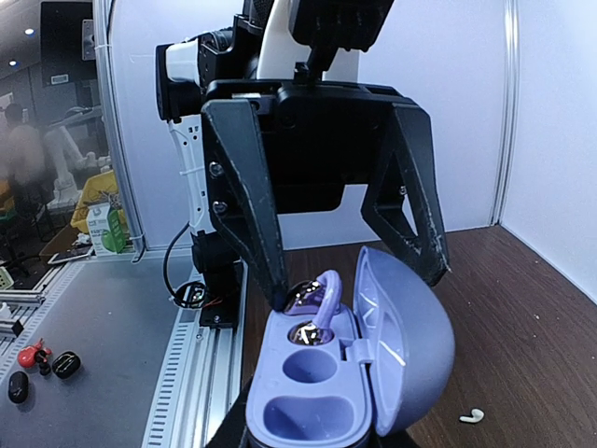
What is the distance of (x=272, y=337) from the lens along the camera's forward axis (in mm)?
83

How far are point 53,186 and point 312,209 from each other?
1.394m

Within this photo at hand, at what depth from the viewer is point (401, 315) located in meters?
0.065

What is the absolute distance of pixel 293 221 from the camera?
753 mm

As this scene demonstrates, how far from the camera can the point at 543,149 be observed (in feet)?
2.020

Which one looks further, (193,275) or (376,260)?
(193,275)

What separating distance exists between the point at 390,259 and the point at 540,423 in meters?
0.430

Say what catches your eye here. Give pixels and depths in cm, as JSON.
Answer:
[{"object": "white earbud", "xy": [474, 416], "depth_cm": 31.2}, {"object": "case", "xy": [321, 393], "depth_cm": 6.1}]

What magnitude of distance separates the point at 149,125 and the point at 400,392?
2.435 feet

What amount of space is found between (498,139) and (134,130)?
0.945 metres

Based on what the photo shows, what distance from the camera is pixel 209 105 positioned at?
112 millimetres

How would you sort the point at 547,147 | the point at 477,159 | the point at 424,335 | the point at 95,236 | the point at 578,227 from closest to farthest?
the point at 424,335
the point at 578,227
the point at 547,147
the point at 95,236
the point at 477,159

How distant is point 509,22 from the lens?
60.0 centimetres

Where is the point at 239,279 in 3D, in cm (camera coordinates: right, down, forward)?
(-13.1, 11.9, 63.6)

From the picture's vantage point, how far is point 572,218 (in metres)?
0.542

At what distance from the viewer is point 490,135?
0.744m

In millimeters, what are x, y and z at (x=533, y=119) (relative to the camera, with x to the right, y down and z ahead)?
(592, -264, 636)

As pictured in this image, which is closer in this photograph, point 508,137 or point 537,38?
point 537,38
